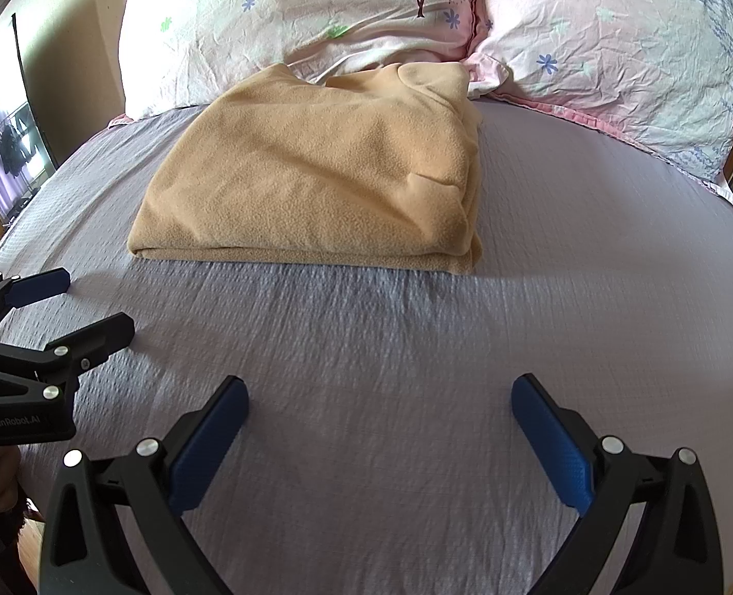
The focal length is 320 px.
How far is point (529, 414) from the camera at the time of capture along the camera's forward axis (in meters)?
0.093

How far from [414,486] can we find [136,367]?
134 millimetres

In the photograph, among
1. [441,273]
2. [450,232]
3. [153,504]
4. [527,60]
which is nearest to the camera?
[153,504]

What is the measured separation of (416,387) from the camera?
117mm

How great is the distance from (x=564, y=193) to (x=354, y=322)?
7.58 inches

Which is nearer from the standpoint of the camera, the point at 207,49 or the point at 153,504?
the point at 153,504

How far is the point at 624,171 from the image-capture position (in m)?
0.240

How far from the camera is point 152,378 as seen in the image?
4.66 inches

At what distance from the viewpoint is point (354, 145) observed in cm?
14.8

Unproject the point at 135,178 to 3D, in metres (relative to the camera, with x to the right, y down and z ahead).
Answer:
(-0.235, -0.119, 0.241)

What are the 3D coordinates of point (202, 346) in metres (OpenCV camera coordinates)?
(-0.075, 0.022, 0.129)

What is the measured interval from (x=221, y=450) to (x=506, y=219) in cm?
18.9

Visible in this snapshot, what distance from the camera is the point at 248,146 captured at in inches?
6.03

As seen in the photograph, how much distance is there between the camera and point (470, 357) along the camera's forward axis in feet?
0.406

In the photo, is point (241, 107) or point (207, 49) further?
point (207, 49)

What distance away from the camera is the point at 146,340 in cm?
13.1

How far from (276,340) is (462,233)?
0.090 m
